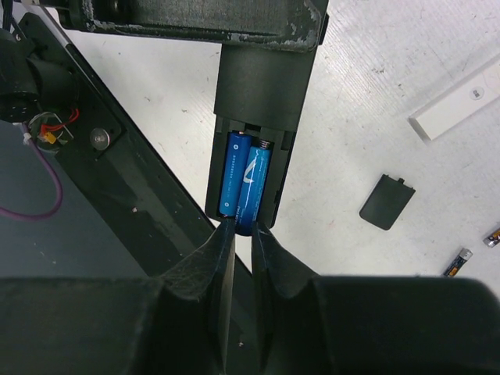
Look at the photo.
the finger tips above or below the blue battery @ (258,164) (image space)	below
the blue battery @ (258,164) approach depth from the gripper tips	1.7 cm
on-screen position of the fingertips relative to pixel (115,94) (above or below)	below
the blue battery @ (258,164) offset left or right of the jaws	0.7 cm to the right
